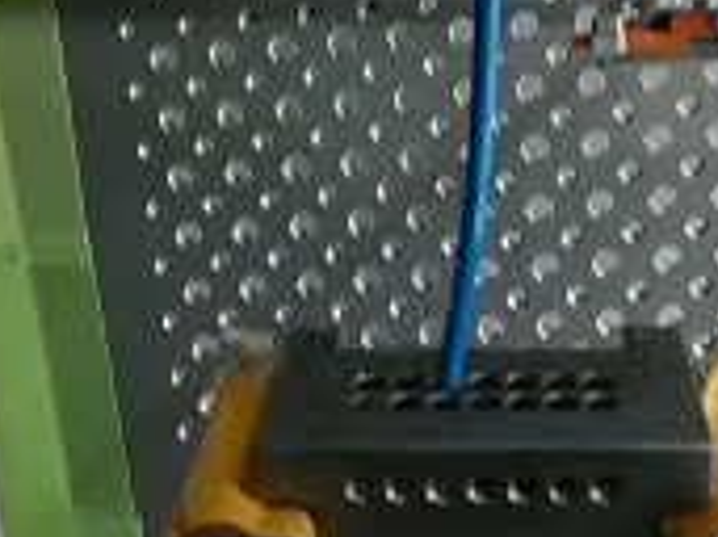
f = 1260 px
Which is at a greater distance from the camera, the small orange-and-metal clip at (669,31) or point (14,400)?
point (14,400)
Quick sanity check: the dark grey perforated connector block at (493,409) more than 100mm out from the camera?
yes
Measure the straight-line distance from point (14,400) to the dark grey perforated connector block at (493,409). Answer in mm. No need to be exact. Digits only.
366
